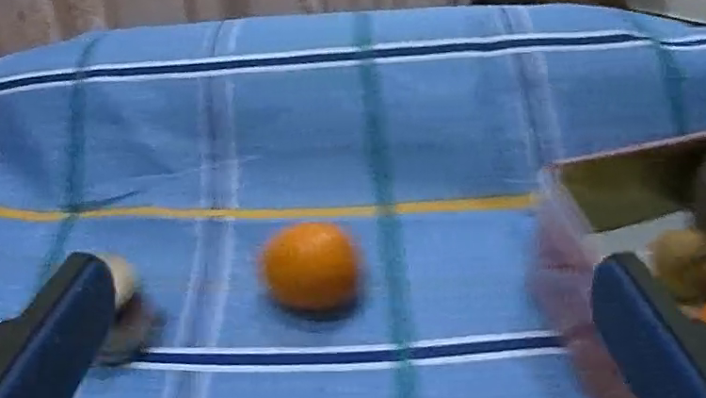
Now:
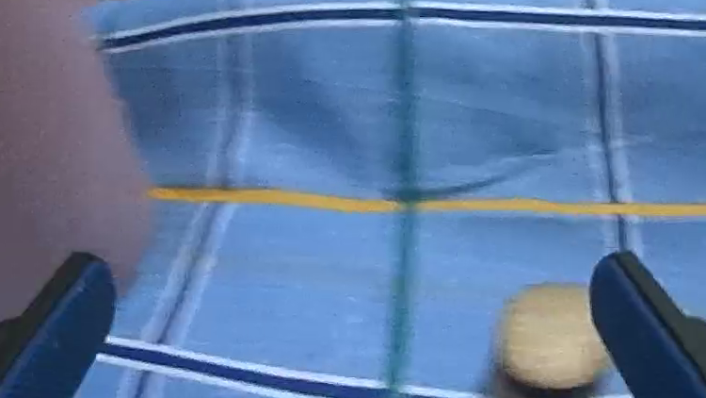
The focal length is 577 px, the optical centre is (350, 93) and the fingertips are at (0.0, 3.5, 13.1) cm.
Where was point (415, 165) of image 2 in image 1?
[79, 186]
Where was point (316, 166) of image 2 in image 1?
[24, 190]
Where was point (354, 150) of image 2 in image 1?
[45, 177]
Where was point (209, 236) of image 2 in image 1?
out of view
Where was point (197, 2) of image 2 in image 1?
out of view
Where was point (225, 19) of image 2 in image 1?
out of view
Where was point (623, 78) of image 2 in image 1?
[238, 109]
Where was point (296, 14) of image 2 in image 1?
[15, 82]
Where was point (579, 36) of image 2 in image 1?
[199, 79]
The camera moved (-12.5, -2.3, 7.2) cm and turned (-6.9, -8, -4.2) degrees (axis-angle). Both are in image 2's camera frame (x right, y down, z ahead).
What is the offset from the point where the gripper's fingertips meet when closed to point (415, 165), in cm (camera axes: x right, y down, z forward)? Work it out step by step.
Match in image 1: (79, 186)
Lens distortion: too large to triangulate
Depth by eye ≈ 21.8 cm
Right of the camera = (x - centre x) × depth / focal length = (415 - 350) × 21.8 / 577 = 2.5 cm
Down from the camera = (y - centre y) × depth / focal length = (165 - 93) × 21.8 / 577 = 2.7 cm
From the fingertips = (right, down, depth) - fingertips = (2.5, 2.7, 21.8) - (0.0, 3.5, 13.1) = (2.5, -0.8, 8.7) cm
Is that point where the fingertips would close? no
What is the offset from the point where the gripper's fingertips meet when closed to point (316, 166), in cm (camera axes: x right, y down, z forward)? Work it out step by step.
Match in image 1: (24, 190)
Lens distortion: too large to triangulate
Depth by eye ≈ 22.7 cm
Right of the camera = (x - centre x) × depth / focal length = (316 - 350) × 22.7 / 577 = -1.3 cm
Down from the camera = (y - centre y) × depth / focal length = (166 - 93) × 22.7 / 577 = 2.9 cm
From the fingertips = (right, down, depth) - fingertips = (-1.3, 2.9, 22.7) - (0.0, 3.5, 13.1) = (-1.3, -0.6, 9.6) cm
Is that point where the fingertips would close? no
